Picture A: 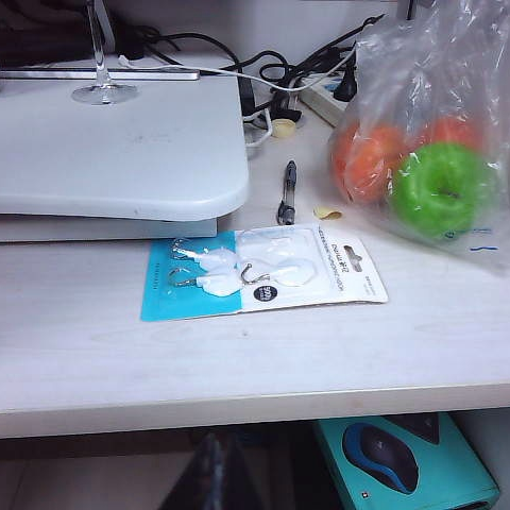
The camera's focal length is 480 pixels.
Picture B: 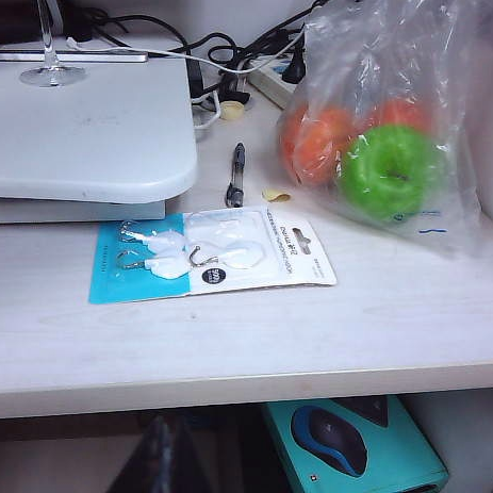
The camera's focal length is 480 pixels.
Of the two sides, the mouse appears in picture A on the right.
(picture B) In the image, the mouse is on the right.
